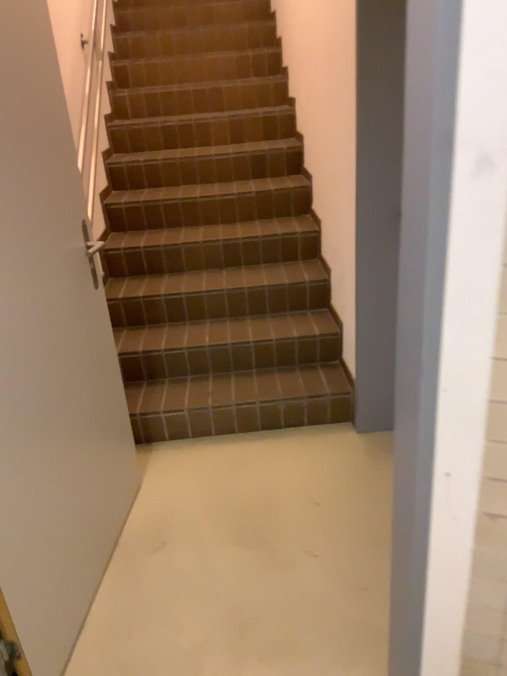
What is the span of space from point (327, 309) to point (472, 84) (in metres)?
2.14

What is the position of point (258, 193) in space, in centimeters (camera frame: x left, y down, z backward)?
(-4, -79, -320)

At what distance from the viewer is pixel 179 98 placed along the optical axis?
12.1 feet

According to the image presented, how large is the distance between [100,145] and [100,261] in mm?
643

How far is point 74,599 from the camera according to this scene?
5.22ft

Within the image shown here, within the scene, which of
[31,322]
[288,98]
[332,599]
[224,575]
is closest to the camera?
[31,322]

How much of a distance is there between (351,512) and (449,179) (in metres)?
1.50

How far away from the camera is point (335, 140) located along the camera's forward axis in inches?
89.4

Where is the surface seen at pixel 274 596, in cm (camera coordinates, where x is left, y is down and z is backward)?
(-7, 81, -171)

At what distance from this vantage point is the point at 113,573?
1.83 m

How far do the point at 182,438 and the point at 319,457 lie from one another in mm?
610

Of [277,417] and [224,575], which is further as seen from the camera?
[277,417]

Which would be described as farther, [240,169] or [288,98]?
[288,98]

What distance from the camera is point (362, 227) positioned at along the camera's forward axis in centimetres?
224

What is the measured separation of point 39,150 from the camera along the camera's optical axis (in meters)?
1.49

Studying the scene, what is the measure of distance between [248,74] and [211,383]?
2418 millimetres

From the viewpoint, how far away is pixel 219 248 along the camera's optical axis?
3000 millimetres

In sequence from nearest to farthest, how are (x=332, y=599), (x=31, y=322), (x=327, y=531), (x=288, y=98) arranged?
(x=31, y=322) → (x=332, y=599) → (x=327, y=531) → (x=288, y=98)

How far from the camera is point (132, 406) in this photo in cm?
249

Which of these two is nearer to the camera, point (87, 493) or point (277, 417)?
point (87, 493)

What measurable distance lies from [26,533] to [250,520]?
886 mm

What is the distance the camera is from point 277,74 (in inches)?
153

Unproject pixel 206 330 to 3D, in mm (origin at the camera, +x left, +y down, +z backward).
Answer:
(225, -3, -2717)
